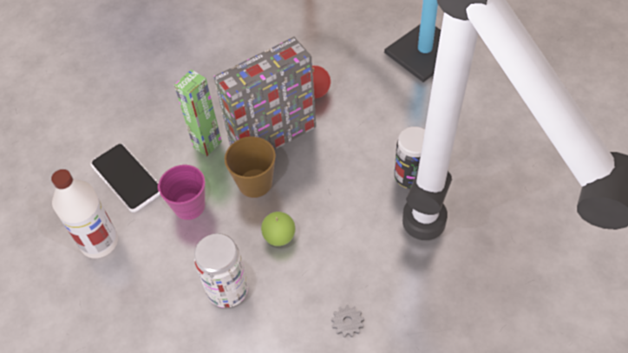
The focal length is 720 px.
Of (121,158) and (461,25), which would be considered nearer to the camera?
(461,25)

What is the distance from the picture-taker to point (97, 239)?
1.229 meters

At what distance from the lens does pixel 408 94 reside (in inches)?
56.94

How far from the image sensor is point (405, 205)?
1265 millimetres

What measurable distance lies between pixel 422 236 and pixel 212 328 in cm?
38.6

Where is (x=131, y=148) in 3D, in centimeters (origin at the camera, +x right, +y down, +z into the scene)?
(-35.4, -5.4, 140.2)

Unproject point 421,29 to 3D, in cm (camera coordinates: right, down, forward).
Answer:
(21.4, -29.5, 144.3)

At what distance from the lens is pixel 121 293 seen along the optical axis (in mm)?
1232

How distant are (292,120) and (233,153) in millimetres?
131

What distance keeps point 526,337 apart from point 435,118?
16.00 inches

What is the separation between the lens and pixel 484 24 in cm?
80.4

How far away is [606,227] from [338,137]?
67.0 centimetres

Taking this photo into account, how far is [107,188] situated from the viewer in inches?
53.25

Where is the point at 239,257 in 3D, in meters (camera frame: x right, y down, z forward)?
(-0.115, 0.125, 1.130)

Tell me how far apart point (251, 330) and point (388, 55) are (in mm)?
649

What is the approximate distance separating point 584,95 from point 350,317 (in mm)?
658

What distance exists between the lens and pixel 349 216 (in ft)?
4.254

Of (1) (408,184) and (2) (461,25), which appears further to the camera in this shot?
(1) (408,184)

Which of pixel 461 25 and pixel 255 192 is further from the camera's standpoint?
pixel 255 192

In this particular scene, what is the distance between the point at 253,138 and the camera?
1.297 meters

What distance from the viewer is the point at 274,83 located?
1.241 m
